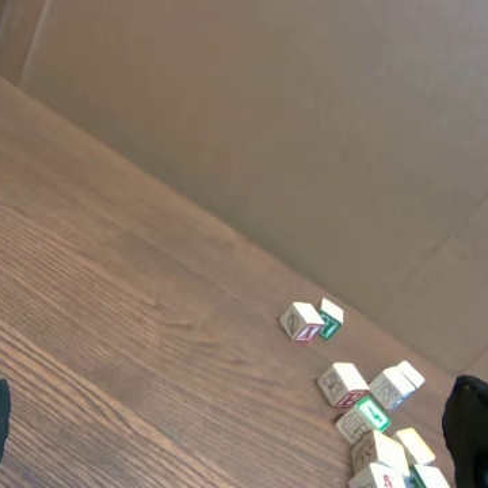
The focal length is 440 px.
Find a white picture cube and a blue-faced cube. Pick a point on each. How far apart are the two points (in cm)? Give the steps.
White picture cube: pixel (376, 449), depth ≈ 34.6 cm
Blue-faced cube: pixel (331, 311), depth ≈ 50.6 cm
Offset in the image plane ≈ 8.6 cm
Depth offset = 50.6 - 34.6 = 16.0 cm
Total distance = √(offset in the image plane² + depth offset²) = √(8.6² + 16.0²) = 18.2 cm
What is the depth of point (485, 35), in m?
0.49
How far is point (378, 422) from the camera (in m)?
0.38
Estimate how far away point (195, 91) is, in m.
0.61
